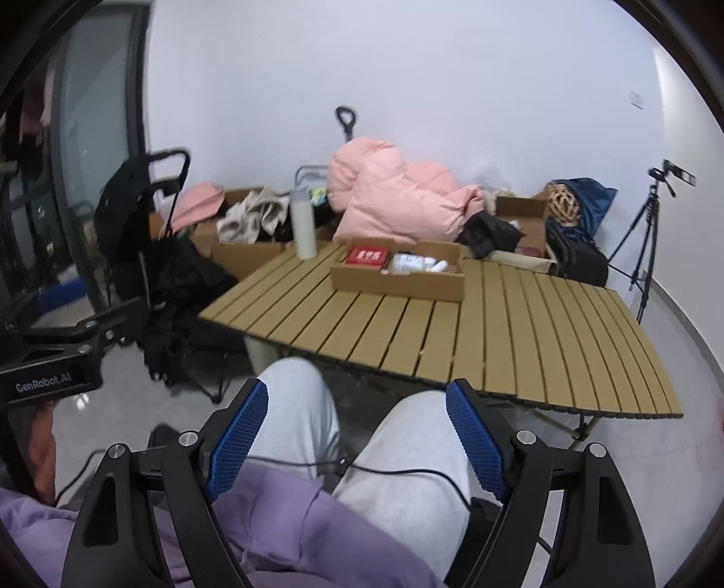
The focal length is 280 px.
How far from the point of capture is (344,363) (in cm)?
46.8

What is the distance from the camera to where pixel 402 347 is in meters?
0.493

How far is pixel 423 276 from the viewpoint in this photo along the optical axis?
1.928 ft

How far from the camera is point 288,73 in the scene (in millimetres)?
1078

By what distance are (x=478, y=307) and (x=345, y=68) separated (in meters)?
1.295

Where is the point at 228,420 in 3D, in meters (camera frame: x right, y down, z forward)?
(-0.046, 0.041, 0.086)

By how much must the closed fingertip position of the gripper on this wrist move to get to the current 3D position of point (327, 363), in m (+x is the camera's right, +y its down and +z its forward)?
(-0.054, 0.066, 0.360)

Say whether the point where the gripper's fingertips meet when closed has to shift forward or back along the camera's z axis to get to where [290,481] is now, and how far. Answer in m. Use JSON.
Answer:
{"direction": "forward", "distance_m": 0.092}

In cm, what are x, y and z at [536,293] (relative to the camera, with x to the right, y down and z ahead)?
(47.3, -3.4, 62.4)

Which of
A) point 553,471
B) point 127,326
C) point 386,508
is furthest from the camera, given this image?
point 386,508

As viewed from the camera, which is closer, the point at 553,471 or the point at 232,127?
the point at 553,471

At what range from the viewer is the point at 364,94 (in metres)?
1.058

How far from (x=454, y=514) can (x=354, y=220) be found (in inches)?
31.93

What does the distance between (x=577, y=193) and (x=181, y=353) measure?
5.450 feet

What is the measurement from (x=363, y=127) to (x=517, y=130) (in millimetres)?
732

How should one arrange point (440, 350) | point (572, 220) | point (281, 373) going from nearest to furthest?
point (281, 373) → point (440, 350) → point (572, 220)

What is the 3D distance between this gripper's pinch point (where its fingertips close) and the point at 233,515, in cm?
20.0

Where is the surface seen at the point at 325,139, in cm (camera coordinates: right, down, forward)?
(-16.2, -85.6, 123.8)

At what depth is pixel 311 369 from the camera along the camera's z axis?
470 millimetres

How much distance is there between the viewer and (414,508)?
0.751ft

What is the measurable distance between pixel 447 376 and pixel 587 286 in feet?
2.115

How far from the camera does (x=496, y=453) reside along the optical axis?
0.072 meters

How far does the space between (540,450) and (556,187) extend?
1301 millimetres

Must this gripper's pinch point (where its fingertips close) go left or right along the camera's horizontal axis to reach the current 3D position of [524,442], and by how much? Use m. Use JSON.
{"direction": "right", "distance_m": 0.055}

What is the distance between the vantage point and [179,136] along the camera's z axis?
4.214 ft

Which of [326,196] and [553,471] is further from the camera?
[326,196]

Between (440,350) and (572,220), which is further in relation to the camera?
(572,220)
